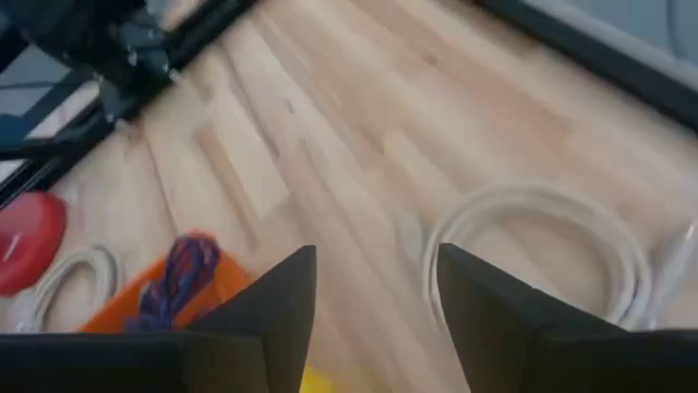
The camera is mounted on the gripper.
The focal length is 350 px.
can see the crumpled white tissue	no
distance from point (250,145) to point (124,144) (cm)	23
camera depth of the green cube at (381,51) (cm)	green cube not visible
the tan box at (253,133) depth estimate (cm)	can't see any tan box
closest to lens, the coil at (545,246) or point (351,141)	coil at (545,246)
